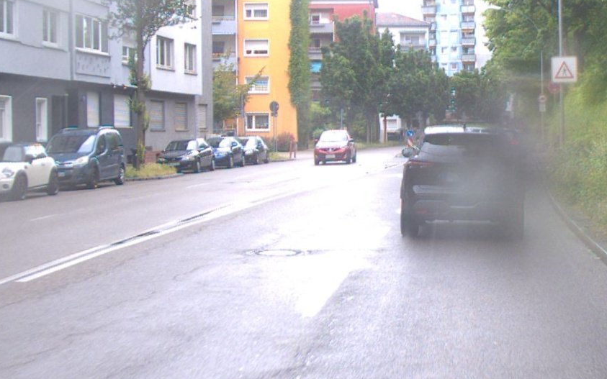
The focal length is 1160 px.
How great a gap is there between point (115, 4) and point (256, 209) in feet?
75.4

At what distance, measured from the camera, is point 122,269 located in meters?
12.9

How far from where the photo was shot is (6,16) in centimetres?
4143

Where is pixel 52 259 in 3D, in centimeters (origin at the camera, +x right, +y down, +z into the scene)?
(-292, 78, 1433)

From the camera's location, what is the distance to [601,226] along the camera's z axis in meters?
17.0

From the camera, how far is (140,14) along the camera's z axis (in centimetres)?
4396

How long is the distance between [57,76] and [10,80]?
3775 millimetres

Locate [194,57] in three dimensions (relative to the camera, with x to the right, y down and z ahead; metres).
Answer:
(-5.92, -6.94, 65.35)

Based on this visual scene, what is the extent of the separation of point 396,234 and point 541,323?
319 inches

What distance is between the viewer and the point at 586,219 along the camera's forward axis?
19.0 metres

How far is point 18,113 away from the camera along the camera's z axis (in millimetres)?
42723

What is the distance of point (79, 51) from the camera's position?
157 ft

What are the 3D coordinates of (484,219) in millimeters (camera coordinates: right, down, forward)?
(2483, 406, 15861)

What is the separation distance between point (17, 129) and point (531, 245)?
2997cm

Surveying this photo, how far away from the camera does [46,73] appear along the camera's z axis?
44.6m

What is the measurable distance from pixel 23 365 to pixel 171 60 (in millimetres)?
54072

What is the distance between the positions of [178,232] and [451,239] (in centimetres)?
417

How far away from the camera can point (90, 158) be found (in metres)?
36.0
